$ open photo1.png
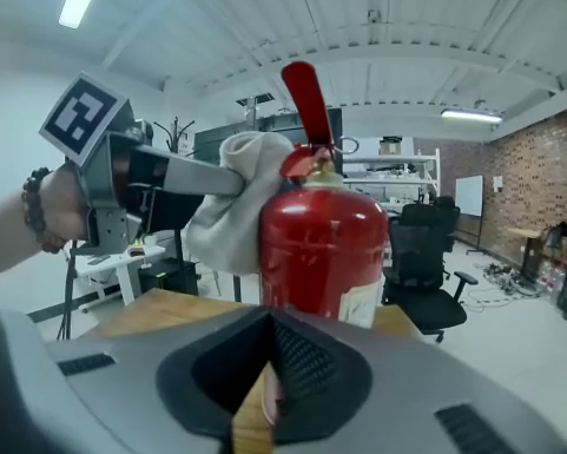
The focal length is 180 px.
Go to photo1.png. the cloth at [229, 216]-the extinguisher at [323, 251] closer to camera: The extinguisher.
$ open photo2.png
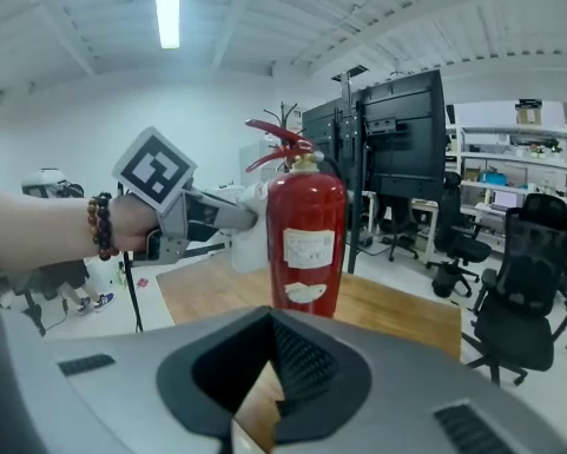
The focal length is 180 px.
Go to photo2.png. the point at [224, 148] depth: 227.0 centimetres.
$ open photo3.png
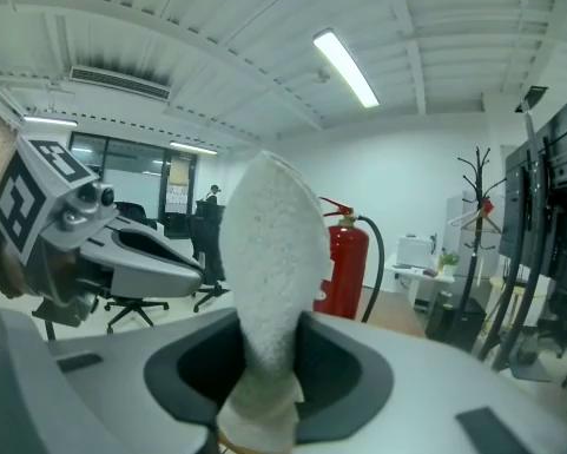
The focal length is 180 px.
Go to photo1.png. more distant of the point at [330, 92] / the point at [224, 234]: The point at [330, 92].
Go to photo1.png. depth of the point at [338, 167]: 99.8 centimetres.
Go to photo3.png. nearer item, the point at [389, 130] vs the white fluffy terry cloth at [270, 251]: The white fluffy terry cloth at [270, 251].
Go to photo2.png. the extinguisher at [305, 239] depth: 24.5 centimetres.
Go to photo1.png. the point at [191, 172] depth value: 13.5 centimetres.
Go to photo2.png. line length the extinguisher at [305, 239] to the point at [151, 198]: 19.4 centimetres.
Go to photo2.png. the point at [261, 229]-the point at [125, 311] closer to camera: The point at [261, 229].
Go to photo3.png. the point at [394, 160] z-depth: 227.4 centimetres.
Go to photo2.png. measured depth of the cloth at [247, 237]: 27.6 centimetres.
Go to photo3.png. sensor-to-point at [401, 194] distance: 224.8 centimetres.
